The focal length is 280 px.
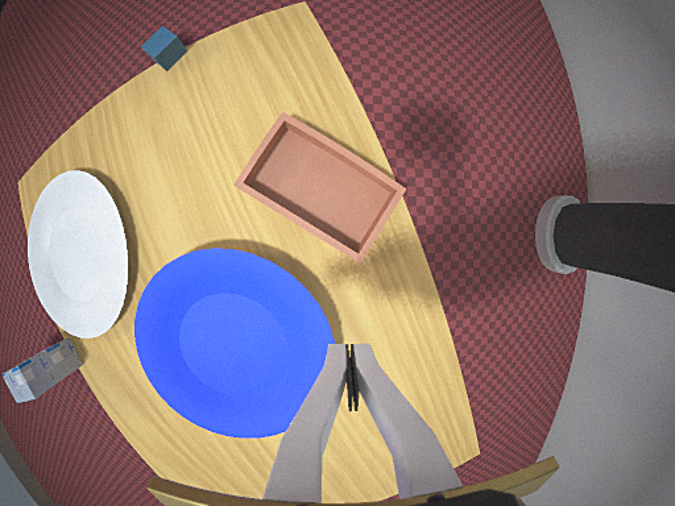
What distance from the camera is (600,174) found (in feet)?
0.94

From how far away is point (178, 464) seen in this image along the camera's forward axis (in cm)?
24.5

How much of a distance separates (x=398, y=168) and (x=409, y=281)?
10.1 cm

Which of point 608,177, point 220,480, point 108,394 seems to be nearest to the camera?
point 108,394

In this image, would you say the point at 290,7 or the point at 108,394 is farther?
the point at 108,394

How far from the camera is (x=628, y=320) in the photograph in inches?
9.58

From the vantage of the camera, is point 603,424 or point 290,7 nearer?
point 290,7

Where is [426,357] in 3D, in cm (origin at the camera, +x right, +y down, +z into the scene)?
(8.8, 10.4, 25.8)

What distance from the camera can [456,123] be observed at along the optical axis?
23.7 cm

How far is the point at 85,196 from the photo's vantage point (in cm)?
19.6

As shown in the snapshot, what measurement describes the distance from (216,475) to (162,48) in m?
0.47

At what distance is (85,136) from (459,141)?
0.39 meters

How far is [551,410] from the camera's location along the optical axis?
0.30 metres

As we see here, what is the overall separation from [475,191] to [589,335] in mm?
348

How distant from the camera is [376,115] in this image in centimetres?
22.9

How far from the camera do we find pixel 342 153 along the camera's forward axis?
8.21 inches

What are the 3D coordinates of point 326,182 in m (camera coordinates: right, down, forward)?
(-0.009, -0.058, 0.228)
